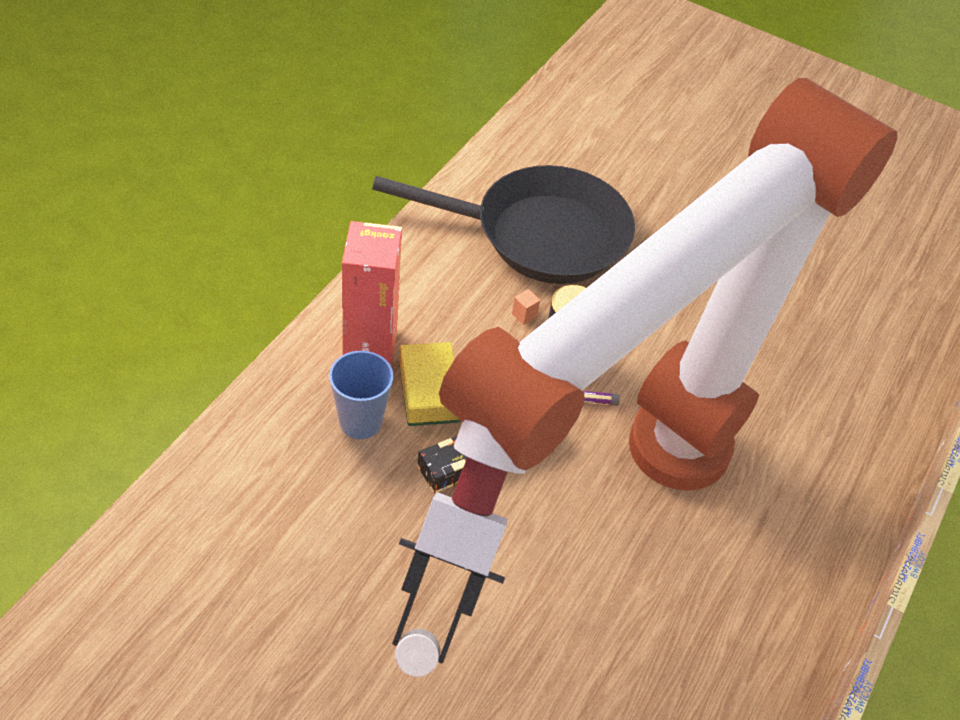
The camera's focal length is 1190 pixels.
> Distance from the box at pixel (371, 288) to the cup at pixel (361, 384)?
0.14 m.
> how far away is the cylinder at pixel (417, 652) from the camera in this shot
1.28 m.
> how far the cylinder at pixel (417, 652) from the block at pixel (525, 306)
0.60 m.
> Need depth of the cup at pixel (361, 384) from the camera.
1.59 m.
